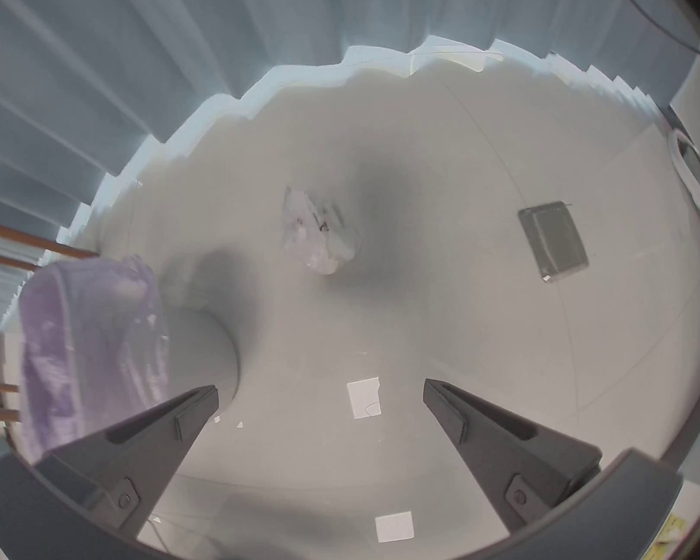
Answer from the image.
> At what distance from the camera does the point at (496, 174) appear in inches?
Around 12.1 inches.
> From where this photo was taken, how far away is the point at (509, 208) in inches?
Around 11.7 inches.
> is the point at (158, 228) behind the point at (276, 386) depth-wise
Yes.
> how much behind the point at (215, 437) is the point at (428, 90)
Give it in inches.
Around 3.0 inches.
> Let me know the depth of the point at (478, 160). Give it in inches.
Around 12.4 inches.
